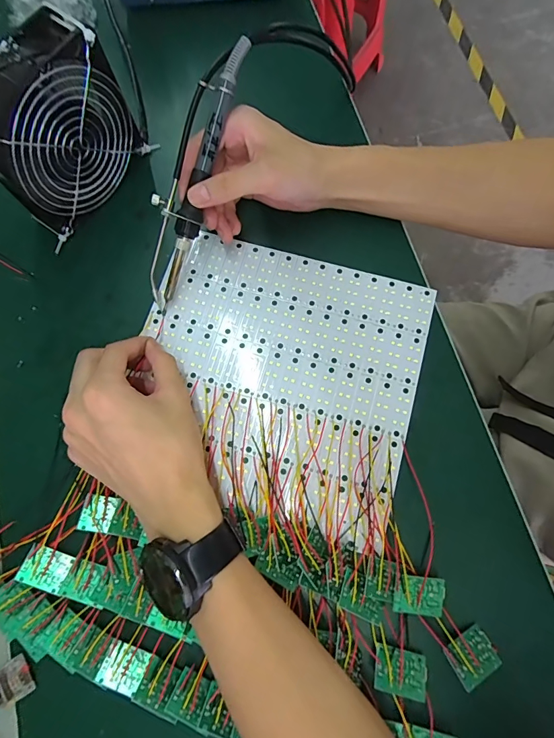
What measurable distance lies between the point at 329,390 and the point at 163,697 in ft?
0.805

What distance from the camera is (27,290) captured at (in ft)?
1.177

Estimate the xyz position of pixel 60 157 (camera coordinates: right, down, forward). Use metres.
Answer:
(-0.173, -0.170, 0.315)

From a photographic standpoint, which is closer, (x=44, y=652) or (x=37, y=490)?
(x=44, y=652)

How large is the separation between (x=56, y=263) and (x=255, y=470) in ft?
0.863

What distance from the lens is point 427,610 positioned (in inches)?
11.01

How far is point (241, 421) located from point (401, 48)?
156.4 cm

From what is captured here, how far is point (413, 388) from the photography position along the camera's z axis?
329 millimetres

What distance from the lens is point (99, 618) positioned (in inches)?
11.32

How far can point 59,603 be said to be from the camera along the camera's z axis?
28.9cm

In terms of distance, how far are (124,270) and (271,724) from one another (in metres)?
0.345

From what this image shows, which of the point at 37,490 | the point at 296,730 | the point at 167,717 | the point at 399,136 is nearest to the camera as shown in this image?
the point at 296,730

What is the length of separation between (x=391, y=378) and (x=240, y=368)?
0.128 meters

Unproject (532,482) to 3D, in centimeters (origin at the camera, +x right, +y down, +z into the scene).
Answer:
(25.6, 11.4, 39.4)

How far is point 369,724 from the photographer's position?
229 millimetres

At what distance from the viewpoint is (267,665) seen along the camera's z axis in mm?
223

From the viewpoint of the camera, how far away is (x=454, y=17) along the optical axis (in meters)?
1.408

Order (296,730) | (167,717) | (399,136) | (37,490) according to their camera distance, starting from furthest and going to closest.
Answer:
(399,136), (37,490), (167,717), (296,730)

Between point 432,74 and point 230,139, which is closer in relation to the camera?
point 230,139

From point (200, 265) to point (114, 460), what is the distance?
19.0 centimetres

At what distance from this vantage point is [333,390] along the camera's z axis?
0.329 meters

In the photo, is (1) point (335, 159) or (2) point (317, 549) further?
(1) point (335, 159)

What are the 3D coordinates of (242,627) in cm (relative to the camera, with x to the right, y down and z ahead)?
(-2.0, 14.9, 22.6)
